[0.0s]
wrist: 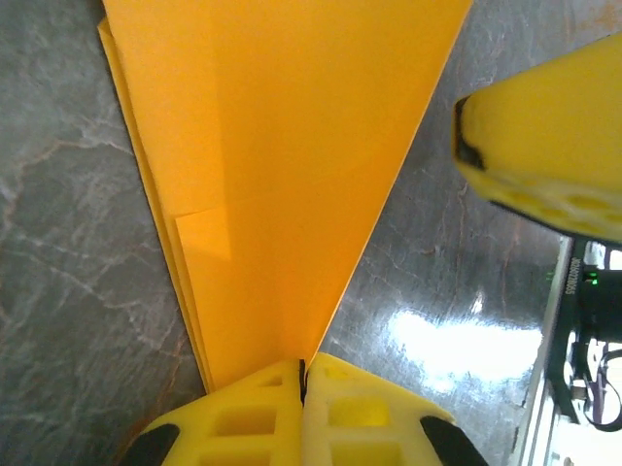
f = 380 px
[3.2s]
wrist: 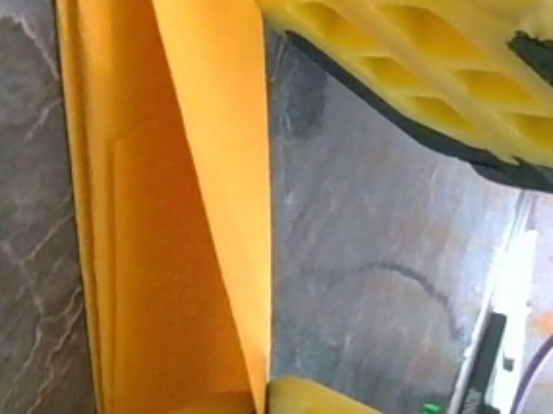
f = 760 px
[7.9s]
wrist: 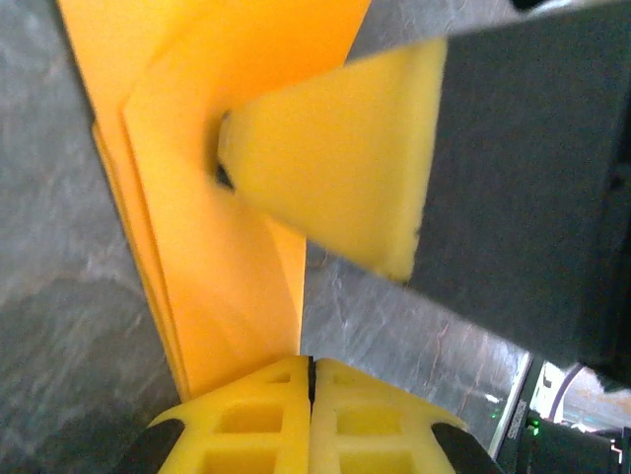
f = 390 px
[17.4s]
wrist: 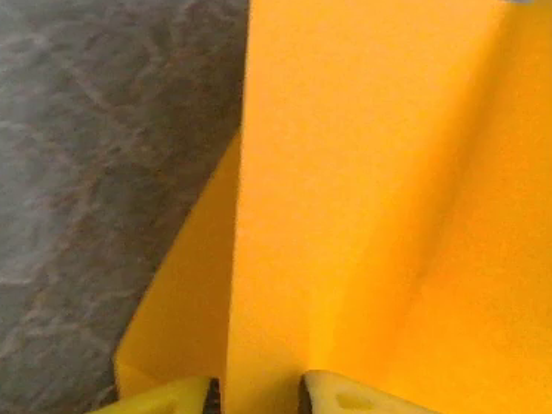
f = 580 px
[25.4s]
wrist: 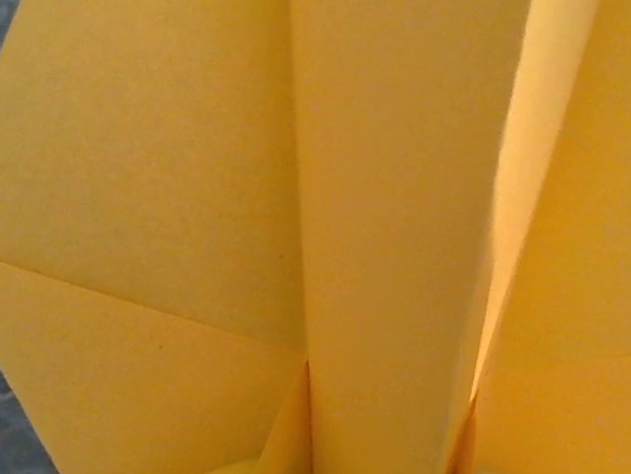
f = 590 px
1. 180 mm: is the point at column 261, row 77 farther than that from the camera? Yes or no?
No
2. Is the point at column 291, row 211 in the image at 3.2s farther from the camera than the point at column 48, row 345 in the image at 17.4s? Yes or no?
Yes
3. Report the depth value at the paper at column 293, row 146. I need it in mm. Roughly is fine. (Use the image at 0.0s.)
About 101 mm
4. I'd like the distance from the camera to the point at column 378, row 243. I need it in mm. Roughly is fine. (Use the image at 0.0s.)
About 130 mm
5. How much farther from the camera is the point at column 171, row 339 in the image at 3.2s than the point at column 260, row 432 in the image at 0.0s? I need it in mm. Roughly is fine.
24 mm
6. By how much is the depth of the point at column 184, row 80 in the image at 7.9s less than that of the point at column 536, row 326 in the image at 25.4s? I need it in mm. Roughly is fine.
24 mm
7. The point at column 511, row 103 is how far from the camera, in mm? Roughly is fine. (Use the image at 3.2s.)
About 91 mm
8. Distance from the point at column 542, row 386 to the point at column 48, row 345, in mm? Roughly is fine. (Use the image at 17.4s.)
About 94 mm
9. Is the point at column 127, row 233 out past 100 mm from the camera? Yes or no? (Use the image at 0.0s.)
No
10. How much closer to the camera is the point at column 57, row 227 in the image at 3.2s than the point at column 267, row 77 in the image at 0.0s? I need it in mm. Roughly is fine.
20 mm
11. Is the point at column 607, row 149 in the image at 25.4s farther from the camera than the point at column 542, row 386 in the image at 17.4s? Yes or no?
No
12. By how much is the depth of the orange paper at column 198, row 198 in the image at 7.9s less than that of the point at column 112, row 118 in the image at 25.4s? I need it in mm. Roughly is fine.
22 mm
